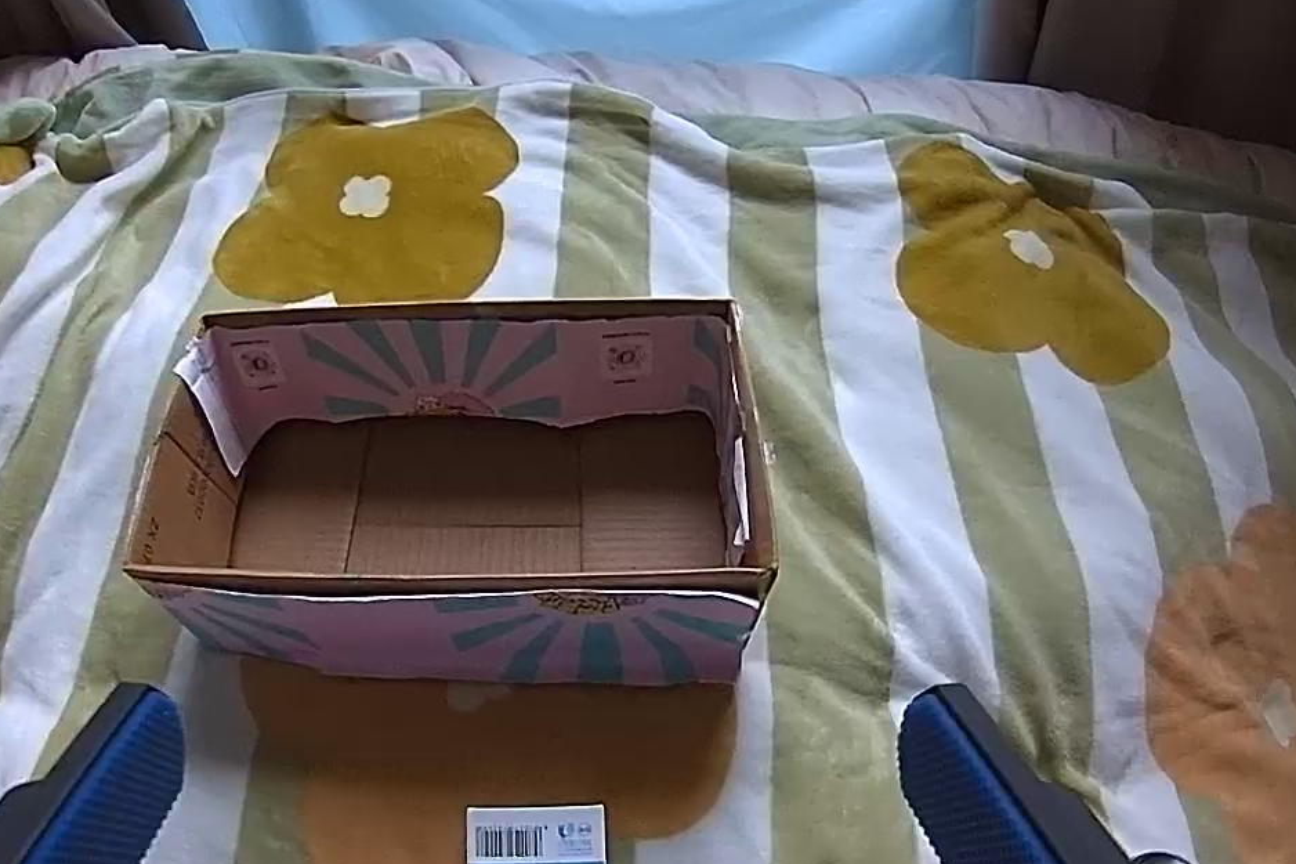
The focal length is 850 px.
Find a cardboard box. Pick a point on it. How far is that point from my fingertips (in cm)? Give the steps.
Where the fingertips would meet: at (546, 688), depth: about 12.9 cm
Cardboard box: at (502, 492), depth: about 49.8 cm
Ahead = object depth - fingertip depth = 49.8 - 12.9 = 36.9 cm
Right of the fingertips: about -2.3 cm
Down from the fingertips: about -1.4 cm
Distance = sqrt(ahead^2 + right^2 + down^2) = sqrt(36.9^2 + (-2.3)^2 + (-1.4)^2) = 37.0 cm
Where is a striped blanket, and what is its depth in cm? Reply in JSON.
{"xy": [1115, 443], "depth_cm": 49.3}
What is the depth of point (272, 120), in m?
0.70
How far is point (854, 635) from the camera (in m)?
0.43
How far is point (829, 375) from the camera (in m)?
0.55
